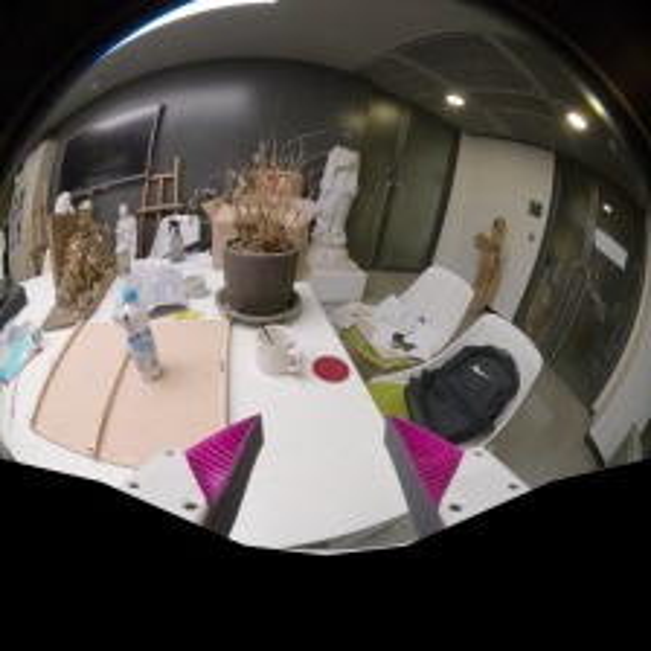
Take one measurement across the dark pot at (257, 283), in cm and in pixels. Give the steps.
True span ≈ 19.0 cm
Edge pixels: (225, 277), (292, 283)
Span in pixels = √((292 − 225)² + (283 − 277)²) = 67 px
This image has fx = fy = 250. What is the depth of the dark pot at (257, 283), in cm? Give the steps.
Distance = focal length × true span / span in pixels = 250 × 19.0 / 67 = 70.9 cm
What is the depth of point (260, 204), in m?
0.668
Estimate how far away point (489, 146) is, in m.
2.408
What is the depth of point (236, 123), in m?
1.820
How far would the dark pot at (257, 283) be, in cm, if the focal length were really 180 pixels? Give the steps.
Distance = focal length × true span / span in pixels = 180 × 19.0 / 67 = 51.0 cm
